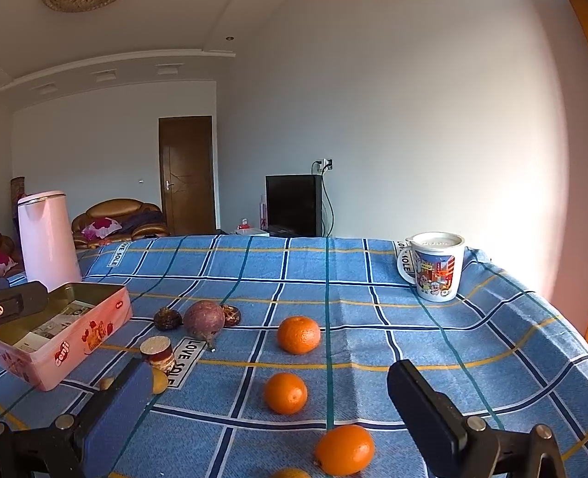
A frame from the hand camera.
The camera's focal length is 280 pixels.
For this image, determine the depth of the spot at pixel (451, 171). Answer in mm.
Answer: About 1090 millimetres from the camera.
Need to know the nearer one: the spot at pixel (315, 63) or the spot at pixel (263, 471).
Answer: The spot at pixel (263, 471), it seems.
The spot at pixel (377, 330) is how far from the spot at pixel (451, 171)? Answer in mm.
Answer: About 1056 millimetres apart.
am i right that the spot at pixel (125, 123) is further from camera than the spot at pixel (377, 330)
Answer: Yep
